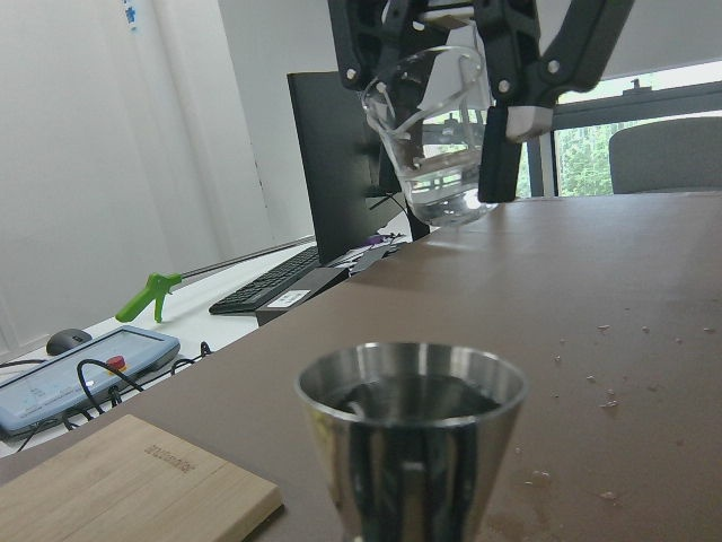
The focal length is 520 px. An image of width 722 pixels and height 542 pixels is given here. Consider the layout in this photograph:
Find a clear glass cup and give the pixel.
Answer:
(434, 158)

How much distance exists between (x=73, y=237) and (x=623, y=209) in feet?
7.458

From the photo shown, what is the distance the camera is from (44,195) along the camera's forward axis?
227.9 centimetres

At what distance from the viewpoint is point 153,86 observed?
230.5 centimetres

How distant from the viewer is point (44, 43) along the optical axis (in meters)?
2.244

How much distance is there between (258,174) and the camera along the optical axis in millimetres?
2308

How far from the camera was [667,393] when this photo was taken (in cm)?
44.7

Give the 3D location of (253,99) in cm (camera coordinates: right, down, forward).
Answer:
(-46.8, -75.2, 226.9)

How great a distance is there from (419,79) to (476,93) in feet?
0.070

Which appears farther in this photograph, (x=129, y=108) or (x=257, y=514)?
(x=129, y=108)

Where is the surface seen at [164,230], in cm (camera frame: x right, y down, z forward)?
(-102.4, -22.3, 272.3)

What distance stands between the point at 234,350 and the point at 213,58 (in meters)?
1.883

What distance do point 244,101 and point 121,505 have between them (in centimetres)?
206.6

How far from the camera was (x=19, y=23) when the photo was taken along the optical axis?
2165 mm

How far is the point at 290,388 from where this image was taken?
0.578 m

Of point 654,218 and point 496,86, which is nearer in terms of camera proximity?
point 496,86

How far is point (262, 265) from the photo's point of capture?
1500 mm

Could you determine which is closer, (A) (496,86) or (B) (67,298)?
(A) (496,86)
